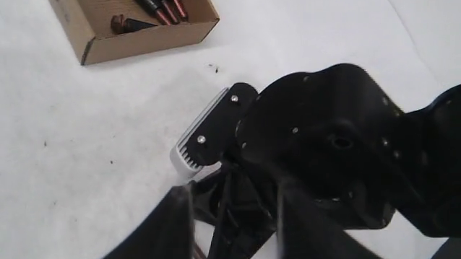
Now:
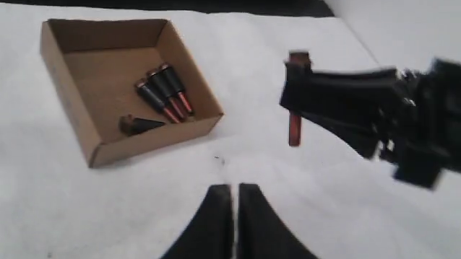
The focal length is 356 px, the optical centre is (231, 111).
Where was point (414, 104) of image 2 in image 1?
moved
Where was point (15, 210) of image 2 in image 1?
[9, 100]
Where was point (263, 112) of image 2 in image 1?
[259, 24]
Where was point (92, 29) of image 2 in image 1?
out of view
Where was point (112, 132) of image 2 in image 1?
[103, 31]
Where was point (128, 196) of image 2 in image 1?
[122, 96]
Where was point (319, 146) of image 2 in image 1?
[312, 62]
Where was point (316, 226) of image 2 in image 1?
hidden
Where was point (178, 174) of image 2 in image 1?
[171, 78]
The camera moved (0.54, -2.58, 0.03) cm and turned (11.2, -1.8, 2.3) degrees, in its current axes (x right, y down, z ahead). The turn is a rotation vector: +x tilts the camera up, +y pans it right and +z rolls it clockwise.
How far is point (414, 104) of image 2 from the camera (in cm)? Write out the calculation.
Same point in image 1: it moved, so can't triangulate
Estimated depth ≈ 20.1 cm
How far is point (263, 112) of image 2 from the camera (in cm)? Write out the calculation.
Same point in image 1: (259, 24)
Lens distortion: small
Without the rotation = (259, 24) rotated by (-11.2, 1.8, -2.3) degrees = (267, 94)
Disparity in y = 94 - 112 = -18 px
Pixels from centre = 94 - 111 = -17 px
Depth = (focal length · move down - pixels from centre · move ahead) / disparity = (356 · (-2.58) - (-17) · 0.03) / (-18) = (-918.48 - (-0.51)) / (-18) = -917.97 / (-18) = 51.0 cm
